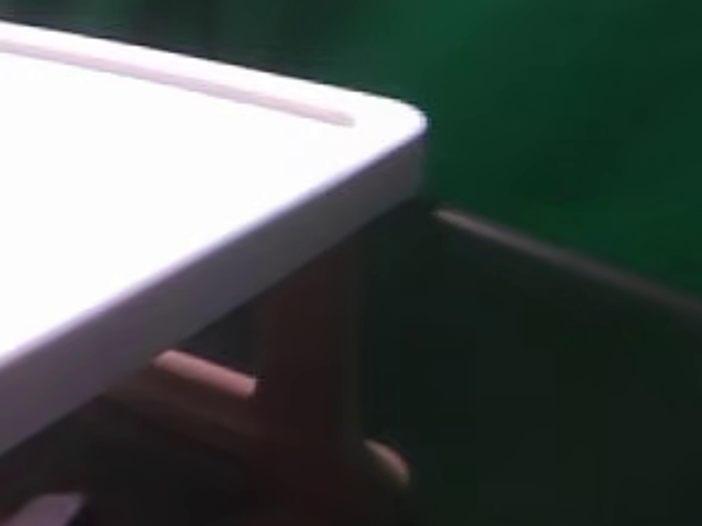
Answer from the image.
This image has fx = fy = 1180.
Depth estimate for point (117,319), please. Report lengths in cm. 20 centimetres.
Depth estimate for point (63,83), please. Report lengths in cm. 32 centimetres.
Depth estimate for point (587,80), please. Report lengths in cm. 45 centimetres.
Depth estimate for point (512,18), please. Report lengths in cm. 46 centimetres.
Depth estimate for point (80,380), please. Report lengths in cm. 19 centimetres.
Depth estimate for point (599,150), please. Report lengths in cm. 46 centimetres.
